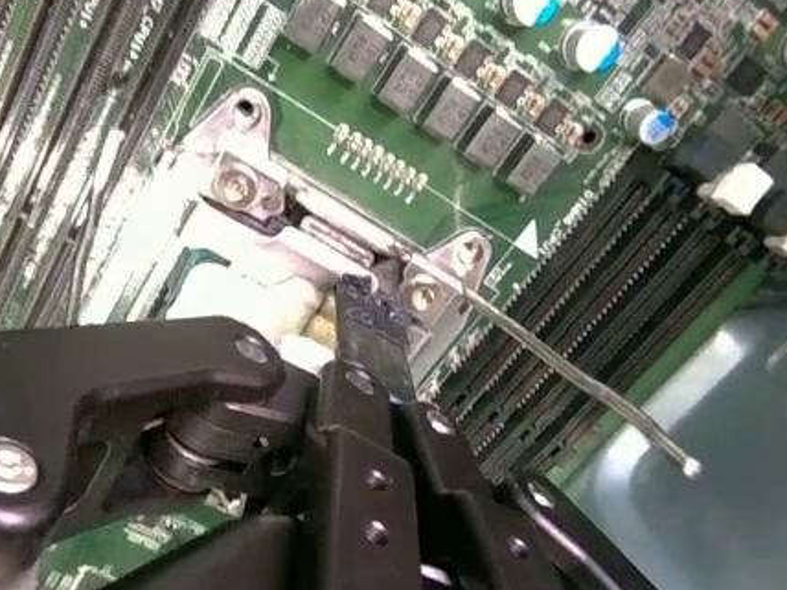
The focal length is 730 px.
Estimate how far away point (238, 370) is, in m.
0.10
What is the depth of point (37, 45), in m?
0.13
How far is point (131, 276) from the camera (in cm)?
15.9
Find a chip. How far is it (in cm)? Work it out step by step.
Pixel: (456, 103)
Endpoints: (436, 137), (469, 86)
Size in the image = √((469 - 436)² + (137 - 86)²) = 61 px
Real size ≈ 1.1 cm
Depth = focal length × real size / size in the image = 730 × 1.1 / 61 = 13.2 cm
